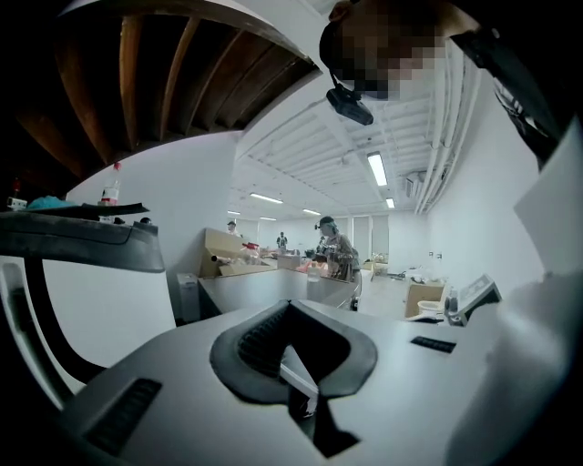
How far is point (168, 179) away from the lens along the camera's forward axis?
3.413 feet

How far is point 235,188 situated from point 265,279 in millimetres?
4034

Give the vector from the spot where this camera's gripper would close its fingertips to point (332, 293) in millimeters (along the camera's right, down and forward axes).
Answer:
(166, 186, 390)

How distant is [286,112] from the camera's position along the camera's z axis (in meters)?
1.148

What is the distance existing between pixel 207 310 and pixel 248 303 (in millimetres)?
192

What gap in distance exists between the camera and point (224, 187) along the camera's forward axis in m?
1.553

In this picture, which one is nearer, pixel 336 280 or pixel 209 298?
pixel 209 298

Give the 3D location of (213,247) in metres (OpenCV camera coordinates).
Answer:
(-0.770, 0.152, 1.330)

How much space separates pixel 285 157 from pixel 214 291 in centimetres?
257.9

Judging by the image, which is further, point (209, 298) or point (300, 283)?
point (300, 283)

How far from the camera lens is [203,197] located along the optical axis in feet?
4.447

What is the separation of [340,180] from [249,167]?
2182 millimetres

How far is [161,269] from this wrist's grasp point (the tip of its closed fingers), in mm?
352

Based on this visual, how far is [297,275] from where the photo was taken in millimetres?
779

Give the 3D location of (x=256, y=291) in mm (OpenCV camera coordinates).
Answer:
(-119, 227, 495)

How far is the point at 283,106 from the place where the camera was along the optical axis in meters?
1.074

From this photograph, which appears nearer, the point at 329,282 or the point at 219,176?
the point at 329,282

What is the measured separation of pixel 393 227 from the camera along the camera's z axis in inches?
171.36

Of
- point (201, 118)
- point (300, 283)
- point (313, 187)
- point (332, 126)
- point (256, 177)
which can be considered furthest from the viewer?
point (313, 187)

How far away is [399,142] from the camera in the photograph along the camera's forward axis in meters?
1.527

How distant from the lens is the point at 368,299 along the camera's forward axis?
2817 millimetres

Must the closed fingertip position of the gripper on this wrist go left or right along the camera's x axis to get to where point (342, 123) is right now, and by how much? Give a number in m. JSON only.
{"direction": "right", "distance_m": 0.702}

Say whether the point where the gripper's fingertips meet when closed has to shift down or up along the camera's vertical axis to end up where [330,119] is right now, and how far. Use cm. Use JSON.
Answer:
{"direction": "up", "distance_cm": 132.9}

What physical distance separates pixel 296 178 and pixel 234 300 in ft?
10.887

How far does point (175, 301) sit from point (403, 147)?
3712 millimetres

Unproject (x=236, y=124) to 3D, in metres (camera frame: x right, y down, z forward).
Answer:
(-0.656, -1.395, 1.437)

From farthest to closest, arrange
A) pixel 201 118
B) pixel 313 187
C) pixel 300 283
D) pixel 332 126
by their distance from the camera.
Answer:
pixel 313 187
pixel 332 126
pixel 201 118
pixel 300 283
